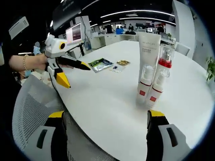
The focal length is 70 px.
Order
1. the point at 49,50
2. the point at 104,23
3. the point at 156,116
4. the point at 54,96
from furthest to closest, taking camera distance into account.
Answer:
the point at 104,23 → the point at 54,96 → the point at 49,50 → the point at 156,116

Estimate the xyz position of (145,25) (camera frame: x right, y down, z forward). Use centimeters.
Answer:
(264.5, -377.0, 323.3)

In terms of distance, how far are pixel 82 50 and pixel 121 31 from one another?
2195 mm

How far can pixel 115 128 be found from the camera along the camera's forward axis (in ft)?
0.503

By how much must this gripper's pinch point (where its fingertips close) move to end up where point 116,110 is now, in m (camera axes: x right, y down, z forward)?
(0.018, 0.033, 0.066)

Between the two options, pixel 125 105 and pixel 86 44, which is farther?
pixel 86 44

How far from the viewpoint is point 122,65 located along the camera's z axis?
0.387 m

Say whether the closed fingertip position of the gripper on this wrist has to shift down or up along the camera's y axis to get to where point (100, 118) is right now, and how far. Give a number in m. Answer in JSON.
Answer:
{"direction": "down", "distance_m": 0.051}

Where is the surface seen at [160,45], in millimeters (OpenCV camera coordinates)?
(131, -86, 119)

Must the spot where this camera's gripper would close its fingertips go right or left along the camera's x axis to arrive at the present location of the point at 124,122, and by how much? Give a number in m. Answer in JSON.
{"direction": "right", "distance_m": 0.037}

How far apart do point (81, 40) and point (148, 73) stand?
29.06 inches

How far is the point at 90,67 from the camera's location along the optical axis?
438mm

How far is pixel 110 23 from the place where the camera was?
4.317 meters

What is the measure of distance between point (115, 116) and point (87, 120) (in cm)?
8.2

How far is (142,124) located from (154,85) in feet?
0.354

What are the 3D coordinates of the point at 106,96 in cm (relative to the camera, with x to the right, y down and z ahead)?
(0.2, 5.5, 24.0)

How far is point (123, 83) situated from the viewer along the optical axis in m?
0.277

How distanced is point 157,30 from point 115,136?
4439mm

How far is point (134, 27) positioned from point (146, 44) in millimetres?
5731

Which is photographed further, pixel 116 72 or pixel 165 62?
pixel 116 72

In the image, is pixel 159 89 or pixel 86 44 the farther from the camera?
pixel 86 44

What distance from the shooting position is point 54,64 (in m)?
0.172

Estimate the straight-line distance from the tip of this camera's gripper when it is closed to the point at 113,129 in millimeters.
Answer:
74

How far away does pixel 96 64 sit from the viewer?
0.440 meters

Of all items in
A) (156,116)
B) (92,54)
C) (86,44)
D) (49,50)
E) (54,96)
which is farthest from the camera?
(86,44)

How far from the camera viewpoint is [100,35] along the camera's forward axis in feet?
10.119

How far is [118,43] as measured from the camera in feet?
2.859
